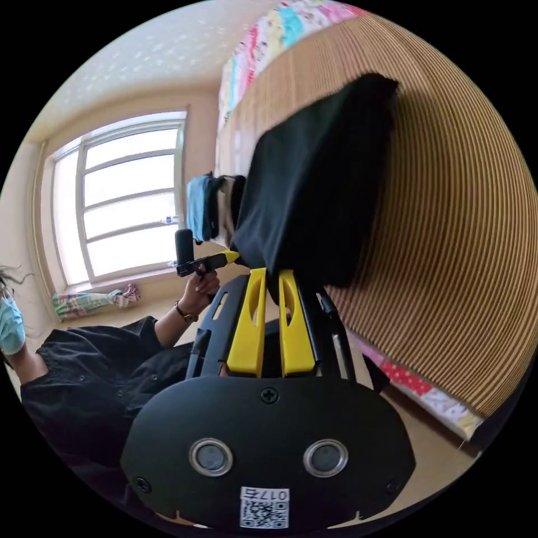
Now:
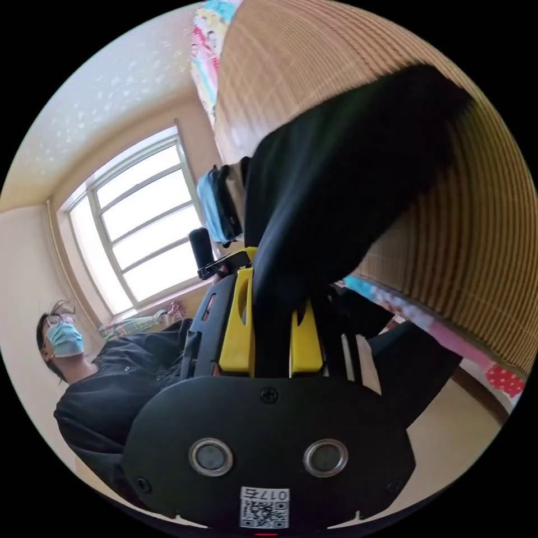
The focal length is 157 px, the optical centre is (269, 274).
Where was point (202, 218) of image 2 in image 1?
[180, 211]
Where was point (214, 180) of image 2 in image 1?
[208, 186]
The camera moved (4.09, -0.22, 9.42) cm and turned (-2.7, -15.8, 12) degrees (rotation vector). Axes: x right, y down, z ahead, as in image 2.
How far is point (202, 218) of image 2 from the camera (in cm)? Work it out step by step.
In image 1: (180, 211)
Lens distortion: too large to triangulate
Estimated depth ≈ 149.0 cm
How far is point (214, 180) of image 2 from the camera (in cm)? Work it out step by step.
In image 1: (208, 186)
Lens distortion: too large to triangulate
Estimated depth ≈ 47.6 cm
